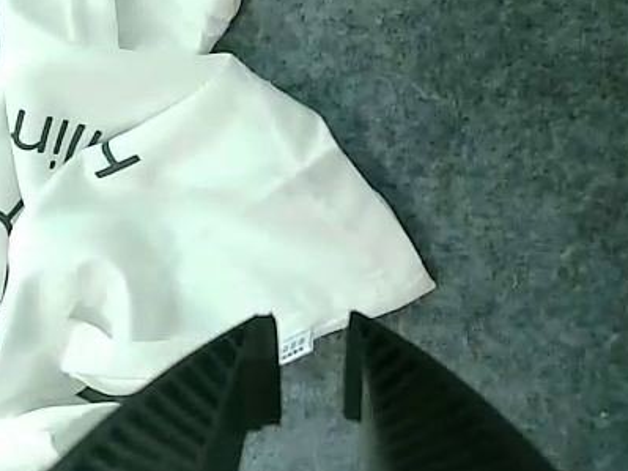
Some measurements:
* **camera range to point column 314, row 391 (mm):** 233
* **lens-to-point column 609, row 106 distance (mm):** 213
* **point column 277, row 104 z-depth (mm):** 198
* **point column 314, row 391 distance from point column 175, row 326 (mm):** 52
* **point column 126, row 208 camera range (mm):** 205
